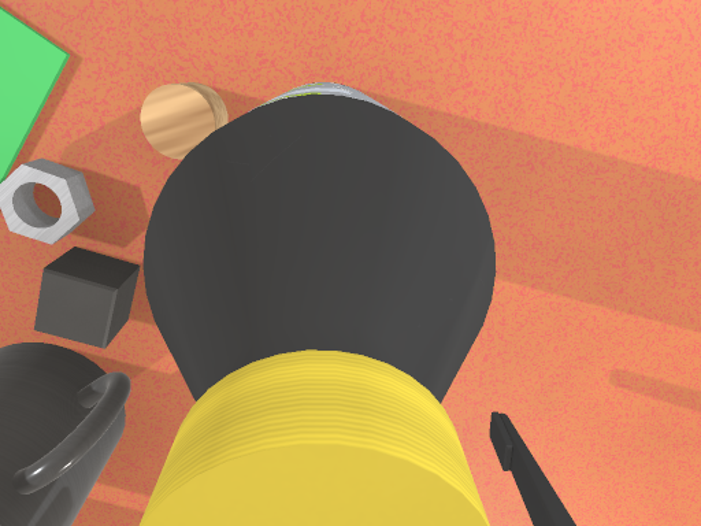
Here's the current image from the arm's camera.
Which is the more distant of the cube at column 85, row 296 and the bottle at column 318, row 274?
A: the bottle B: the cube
B
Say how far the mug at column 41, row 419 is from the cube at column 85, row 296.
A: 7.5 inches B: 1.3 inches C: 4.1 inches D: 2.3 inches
D
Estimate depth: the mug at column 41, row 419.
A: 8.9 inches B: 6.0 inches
A
